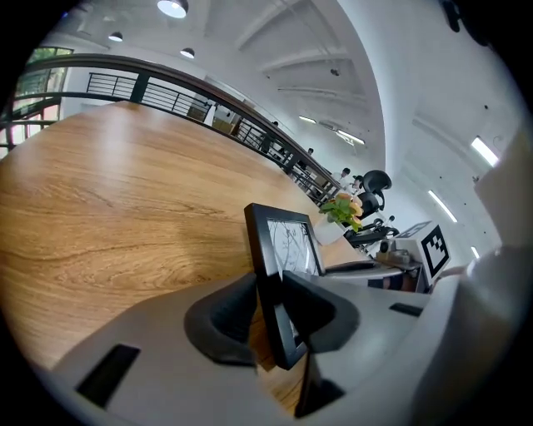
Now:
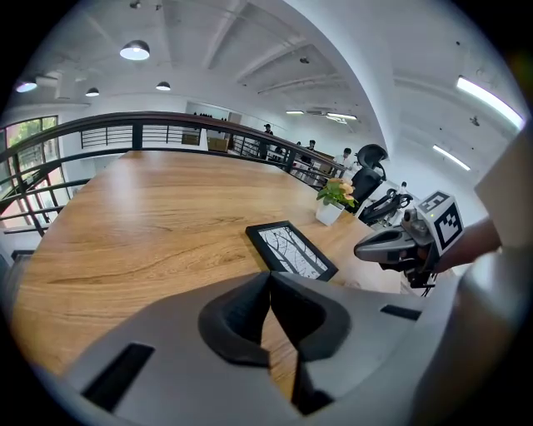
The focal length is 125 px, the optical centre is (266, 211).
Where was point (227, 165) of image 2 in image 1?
[226, 146]
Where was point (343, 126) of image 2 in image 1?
[349, 147]
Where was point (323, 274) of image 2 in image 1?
hidden
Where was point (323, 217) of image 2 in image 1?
[320, 235]
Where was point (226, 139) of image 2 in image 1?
[232, 124]
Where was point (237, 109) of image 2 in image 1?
[253, 98]
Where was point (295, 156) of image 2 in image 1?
[296, 160]
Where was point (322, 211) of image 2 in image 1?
[321, 228]
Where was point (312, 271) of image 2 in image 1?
hidden
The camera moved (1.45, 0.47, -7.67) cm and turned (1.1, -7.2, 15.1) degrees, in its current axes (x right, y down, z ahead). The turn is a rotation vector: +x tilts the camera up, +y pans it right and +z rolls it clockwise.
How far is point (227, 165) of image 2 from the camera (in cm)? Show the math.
Same point in image 1: (226, 146)
Lens distortion: too large to triangulate
Depth by eye ≈ 58.9 cm
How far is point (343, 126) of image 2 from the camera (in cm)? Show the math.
Same point in image 1: (349, 147)
Lens distortion: too large to triangulate
Depth by eye ≈ 395.9 cm
